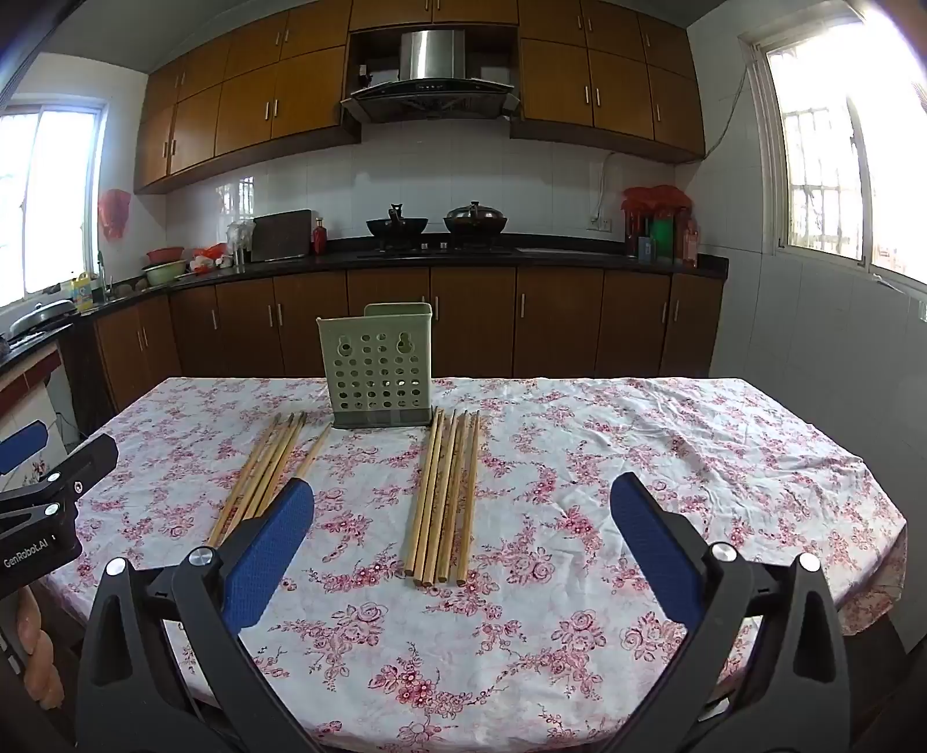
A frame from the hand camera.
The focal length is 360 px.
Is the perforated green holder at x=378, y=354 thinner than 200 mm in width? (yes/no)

yes

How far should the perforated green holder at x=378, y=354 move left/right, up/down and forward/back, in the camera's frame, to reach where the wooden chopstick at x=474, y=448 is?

111 mm right, 106 mm down and 11 mm back

